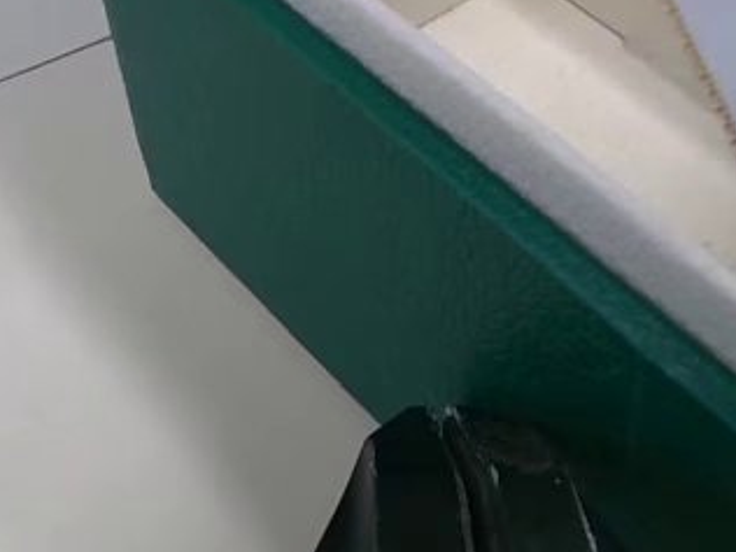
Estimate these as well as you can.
> The surface at [734, 296] is how far from the surface at [383, 206]?
3.7 centimeters
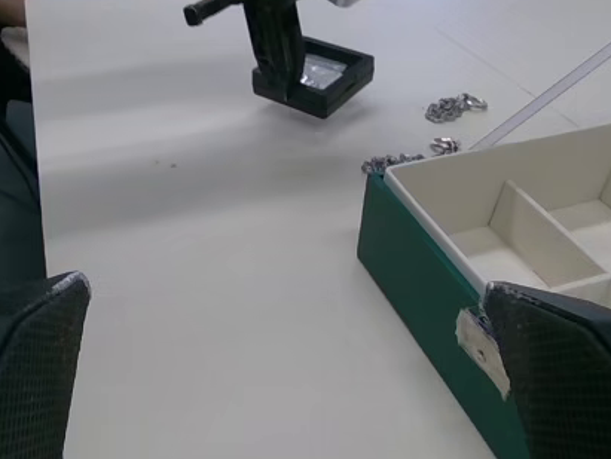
> The surface at [454, 290] is how far from the surface at [88, 229]?
21.7 centimeters
